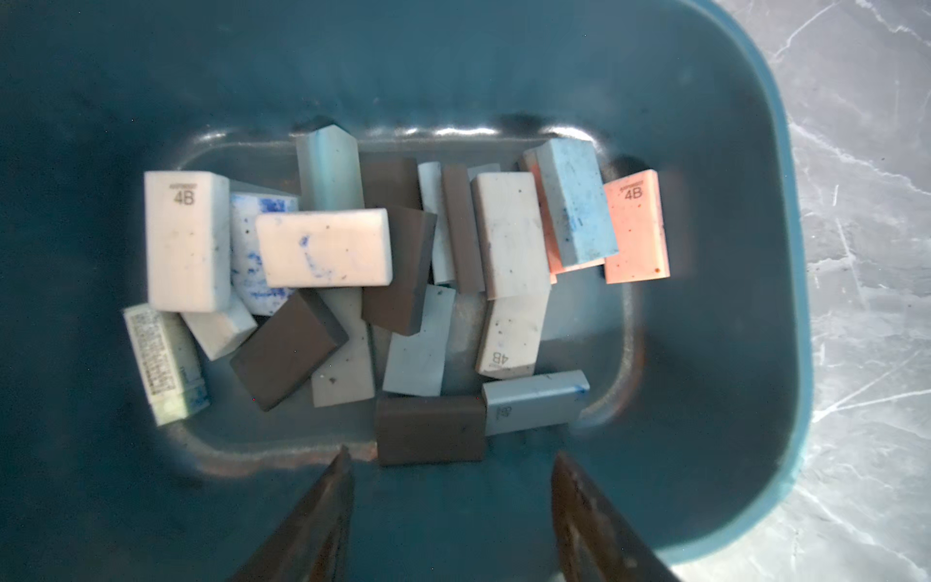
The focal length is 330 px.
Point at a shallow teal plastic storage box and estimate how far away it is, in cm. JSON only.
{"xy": [730, 352], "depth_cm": 12.0}
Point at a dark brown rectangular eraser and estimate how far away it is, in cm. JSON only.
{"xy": [428, 428], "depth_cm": 13.2}
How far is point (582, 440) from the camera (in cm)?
14.5
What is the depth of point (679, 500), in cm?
10.6
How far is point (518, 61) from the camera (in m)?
0.121
